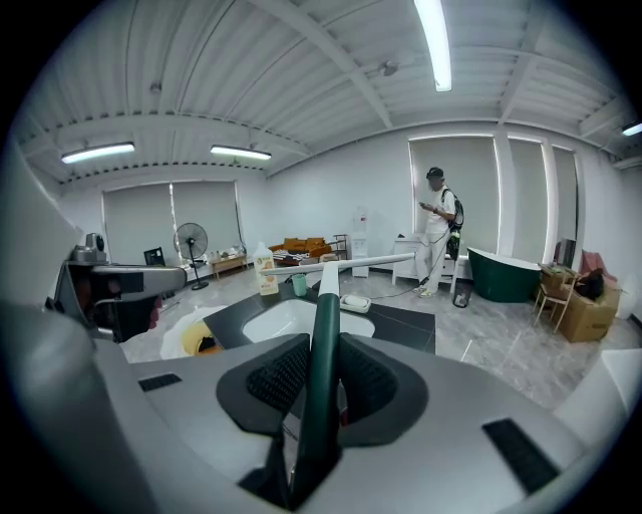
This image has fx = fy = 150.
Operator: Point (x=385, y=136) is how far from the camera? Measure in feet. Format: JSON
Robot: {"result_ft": 8.1}
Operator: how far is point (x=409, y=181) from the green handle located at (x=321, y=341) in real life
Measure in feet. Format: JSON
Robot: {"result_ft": 10.8}
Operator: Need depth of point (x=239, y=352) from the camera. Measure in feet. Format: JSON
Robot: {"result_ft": 0.2}
